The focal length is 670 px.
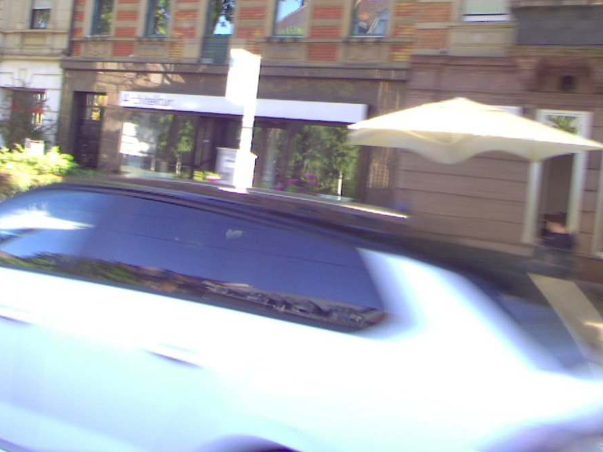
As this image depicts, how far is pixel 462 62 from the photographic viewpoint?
1528 centimetres

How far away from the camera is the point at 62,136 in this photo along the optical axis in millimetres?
21045

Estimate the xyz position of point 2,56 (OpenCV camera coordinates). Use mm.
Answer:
(-10271, -5608, 22067)

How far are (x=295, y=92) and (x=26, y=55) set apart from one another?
33.7 feet

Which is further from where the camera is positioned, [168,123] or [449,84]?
[168,123]

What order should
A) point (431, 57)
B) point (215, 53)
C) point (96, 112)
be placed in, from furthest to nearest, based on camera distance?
1. point (96, 112)
2. point (215, 53)
3. point (431, 57)

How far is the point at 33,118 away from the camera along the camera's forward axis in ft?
66.1

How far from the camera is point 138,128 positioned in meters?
20.1

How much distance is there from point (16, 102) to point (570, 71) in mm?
18253

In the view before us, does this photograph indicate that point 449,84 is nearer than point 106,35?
Yes

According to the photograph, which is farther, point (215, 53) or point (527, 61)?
point (215, 53)

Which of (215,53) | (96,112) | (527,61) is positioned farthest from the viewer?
(96,112)

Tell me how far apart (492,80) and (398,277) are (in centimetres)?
1382

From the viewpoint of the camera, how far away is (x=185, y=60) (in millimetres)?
18946

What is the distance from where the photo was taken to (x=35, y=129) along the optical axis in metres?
20.4

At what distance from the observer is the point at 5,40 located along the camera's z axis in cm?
2232

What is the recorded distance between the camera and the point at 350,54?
1677cm

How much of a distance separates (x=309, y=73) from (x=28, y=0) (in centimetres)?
1133

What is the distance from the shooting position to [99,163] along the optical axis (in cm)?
2032

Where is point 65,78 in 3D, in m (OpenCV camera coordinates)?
(-7.67, -4.63, 21.06)

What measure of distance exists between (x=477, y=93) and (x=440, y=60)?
108 centimetres

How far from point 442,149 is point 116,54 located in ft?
36.2

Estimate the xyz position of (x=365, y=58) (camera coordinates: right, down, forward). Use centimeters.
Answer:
(157, -400, 1659)
